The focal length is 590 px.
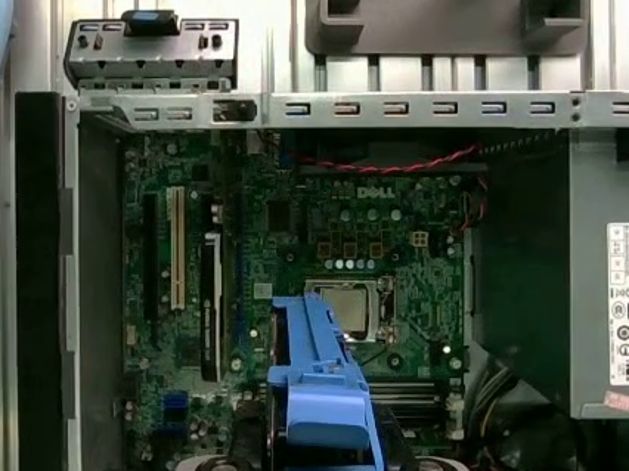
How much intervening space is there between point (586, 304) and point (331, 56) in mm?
246

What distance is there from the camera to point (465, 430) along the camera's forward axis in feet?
1.40

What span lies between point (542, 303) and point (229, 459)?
247 mm

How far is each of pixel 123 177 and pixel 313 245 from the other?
14.3 cm

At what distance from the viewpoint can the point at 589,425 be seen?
1.433 feet

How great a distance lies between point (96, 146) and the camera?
0.31 metres

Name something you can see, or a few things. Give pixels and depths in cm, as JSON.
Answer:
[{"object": "motherboard", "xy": [310, 235], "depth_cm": 41.7}, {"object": "blue rail", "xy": [321, 390], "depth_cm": 13.1}]

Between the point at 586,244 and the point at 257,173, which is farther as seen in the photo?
the point at 257,173

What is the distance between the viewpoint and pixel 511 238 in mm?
360

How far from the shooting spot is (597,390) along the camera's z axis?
289 mm

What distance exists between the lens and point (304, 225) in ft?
1.37

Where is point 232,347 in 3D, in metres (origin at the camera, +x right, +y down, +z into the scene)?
(-0.057, 0.076, 0.404)

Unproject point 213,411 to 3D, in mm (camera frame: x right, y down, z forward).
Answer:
(-73, 125, 421)

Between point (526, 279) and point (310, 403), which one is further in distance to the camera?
point (526, 279)

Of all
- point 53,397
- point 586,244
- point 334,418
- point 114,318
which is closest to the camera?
point 334,418

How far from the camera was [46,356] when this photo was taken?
261 mm

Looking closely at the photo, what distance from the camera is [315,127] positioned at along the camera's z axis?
25.9 centimetres
